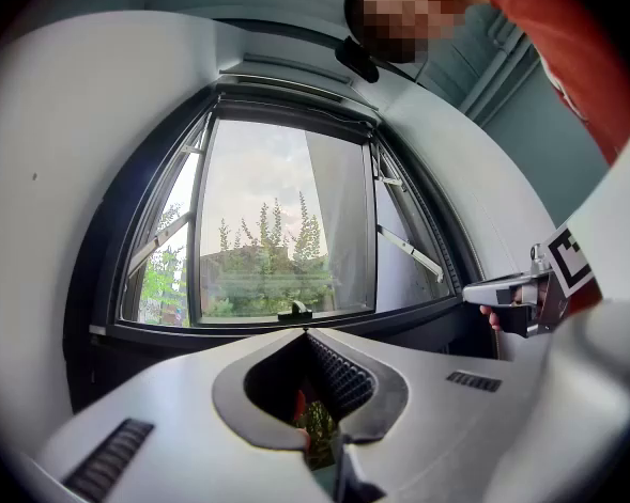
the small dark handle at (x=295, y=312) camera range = 534mm
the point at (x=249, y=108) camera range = 464mm
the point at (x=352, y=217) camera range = 654mm
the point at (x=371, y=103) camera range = 694mm
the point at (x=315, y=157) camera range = 601mm
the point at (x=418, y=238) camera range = 484mm
